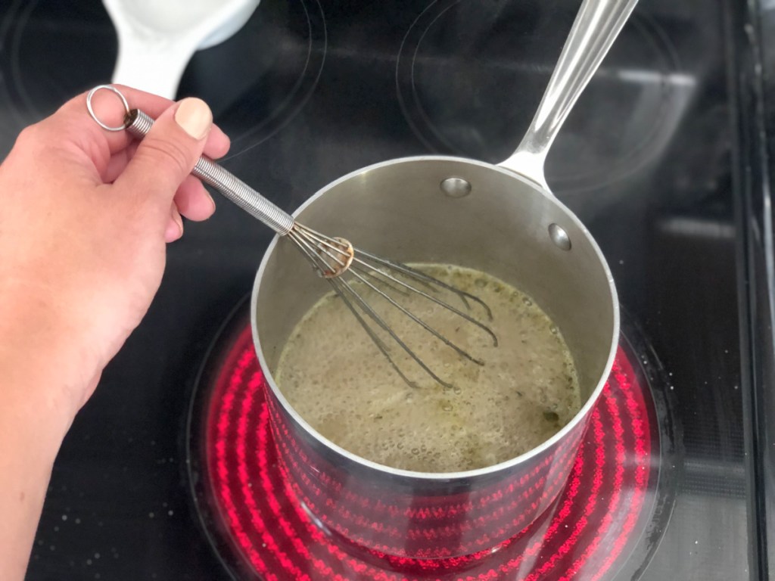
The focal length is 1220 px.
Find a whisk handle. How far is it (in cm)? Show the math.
Location: (223, 182)
Edge pixels: (127, 114), (290, 228)
Apparent span = √((290 - 127)² + (228 - 114)²) = 199 px
Physical span ≈ 7.5 cm
Depth = focal length × physical span / apparent span = 1220 × 7.5 / 199 = 46.0 cm
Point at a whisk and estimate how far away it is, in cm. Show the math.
Location: (331, 258)
Edge pixels: (89, 94), (483, 363)
Apparent span = √((483 - 89)² + (363 - 94)²) = 477 px
Physical span ≈ 19.6 cm
Depth = focal length × physical span / apparent span = 1220 × 19.6 / 477 = 50.1 cm
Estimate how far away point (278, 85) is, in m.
0.61
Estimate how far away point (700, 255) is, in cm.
56.9
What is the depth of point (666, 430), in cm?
53.3
